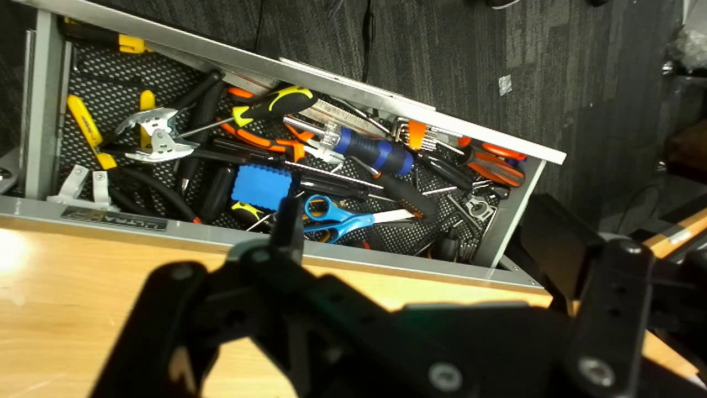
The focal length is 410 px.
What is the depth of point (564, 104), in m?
1.397
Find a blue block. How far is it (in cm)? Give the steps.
Pixel: (261, 186)
Endpoints: (235, 179), (288, 193)
Apparent size = √((288 − 235)² + (193 − 179)²) = 55 px
Actual size ≈ 5.7 cm
Distance from the camera = focal length × actual size ÷ apparent size = 410 × 5.7 ÷ 55 = 42.5 cm
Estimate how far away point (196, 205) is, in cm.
44.5
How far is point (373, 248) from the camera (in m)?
0.564
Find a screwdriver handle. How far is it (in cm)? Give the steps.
Pixel: (290, 100)
Endpoints: (233, 118), (313, 93)
Apparent size = √((313 − 233)² + (118 − 93)²) = 84 px
Actual size ≈ 8.2 cm
Distance from the camera = focal length × actual size ÷ apparent size = 410 × 8.2 ÷ 84 = 40.0 cm
